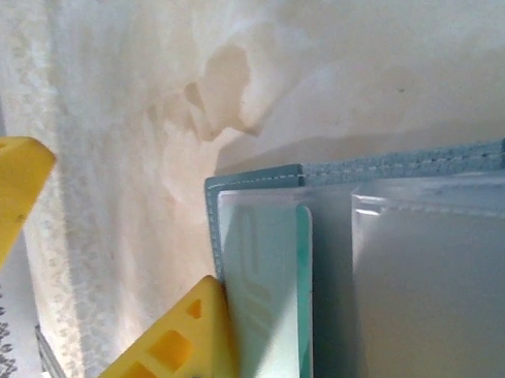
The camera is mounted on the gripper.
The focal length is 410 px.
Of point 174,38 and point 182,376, point 174,38 is lower.
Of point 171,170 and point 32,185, point 171,170 is lower.
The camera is 71 mm above the work surface.
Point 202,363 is 24 mm above the work surface.
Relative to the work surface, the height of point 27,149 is 44 mm.
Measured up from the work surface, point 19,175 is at 47 mm.
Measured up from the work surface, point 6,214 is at 53 mm.
